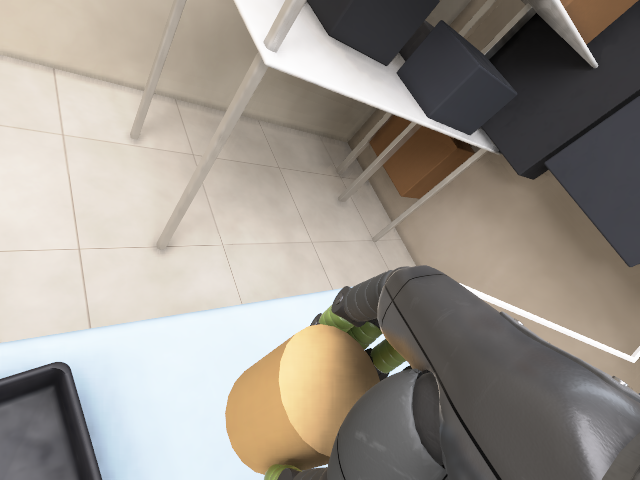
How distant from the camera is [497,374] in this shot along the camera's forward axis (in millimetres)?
76

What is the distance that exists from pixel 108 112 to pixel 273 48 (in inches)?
42.99

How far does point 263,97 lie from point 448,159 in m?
1.08

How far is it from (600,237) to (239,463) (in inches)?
72.52

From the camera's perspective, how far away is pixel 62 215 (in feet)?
3.80

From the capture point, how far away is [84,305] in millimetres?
1051

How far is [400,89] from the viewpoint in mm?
1220

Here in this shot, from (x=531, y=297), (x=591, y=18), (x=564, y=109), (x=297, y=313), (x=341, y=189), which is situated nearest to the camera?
(x=297, y=313)

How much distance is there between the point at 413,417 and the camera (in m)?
0.09

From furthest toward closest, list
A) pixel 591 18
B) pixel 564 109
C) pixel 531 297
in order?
pixel 531 297, pixel 564 109, pixel 591 18

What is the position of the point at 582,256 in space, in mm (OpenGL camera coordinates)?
(1219, -77, -1646)

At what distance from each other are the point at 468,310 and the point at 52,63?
6.282ft

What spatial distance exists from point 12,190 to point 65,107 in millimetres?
466

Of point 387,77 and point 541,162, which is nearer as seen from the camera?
point 387,77

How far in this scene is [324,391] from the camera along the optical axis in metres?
0.14

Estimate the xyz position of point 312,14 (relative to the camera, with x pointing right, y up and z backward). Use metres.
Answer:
(-0.023, 0.703, -1.106)

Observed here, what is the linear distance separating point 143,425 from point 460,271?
2.00m

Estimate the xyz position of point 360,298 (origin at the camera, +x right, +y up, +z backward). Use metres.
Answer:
(0.018, -0.026, -0.160)

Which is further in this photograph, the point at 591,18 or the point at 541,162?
the point at 541,162

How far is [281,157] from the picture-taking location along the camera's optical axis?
2076 millimetres

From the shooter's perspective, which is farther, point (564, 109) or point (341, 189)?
point (341, 189)

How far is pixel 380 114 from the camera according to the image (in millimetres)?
2471

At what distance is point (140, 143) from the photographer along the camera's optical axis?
59.69 inches
